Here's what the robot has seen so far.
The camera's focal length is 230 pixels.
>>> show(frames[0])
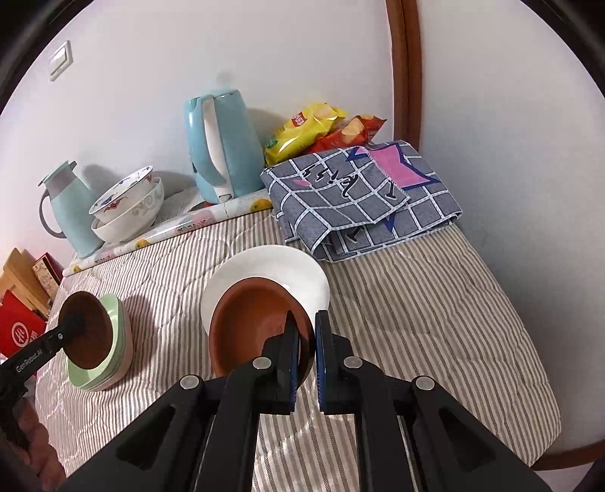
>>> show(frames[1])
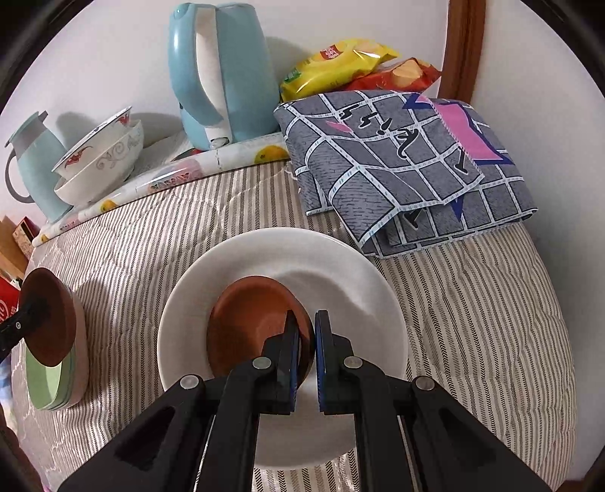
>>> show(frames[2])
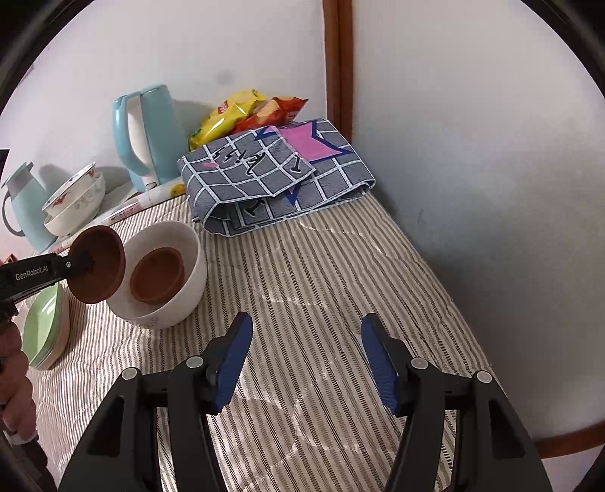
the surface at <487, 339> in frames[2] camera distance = 11 inches
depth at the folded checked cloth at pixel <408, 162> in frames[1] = 7 inches
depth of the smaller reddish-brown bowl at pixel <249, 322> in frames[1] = 5 inches
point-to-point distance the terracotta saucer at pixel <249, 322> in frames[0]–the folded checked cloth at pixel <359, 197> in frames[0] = 10 inches
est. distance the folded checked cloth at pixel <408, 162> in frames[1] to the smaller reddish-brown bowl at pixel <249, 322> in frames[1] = 8 inches
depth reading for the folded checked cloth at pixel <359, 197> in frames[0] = 13 inches
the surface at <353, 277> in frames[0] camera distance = 11 inches
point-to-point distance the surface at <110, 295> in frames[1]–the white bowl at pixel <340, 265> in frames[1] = 9 inches
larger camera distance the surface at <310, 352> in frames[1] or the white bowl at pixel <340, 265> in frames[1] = the white bowl at pixel <340, 265> in frames[1]
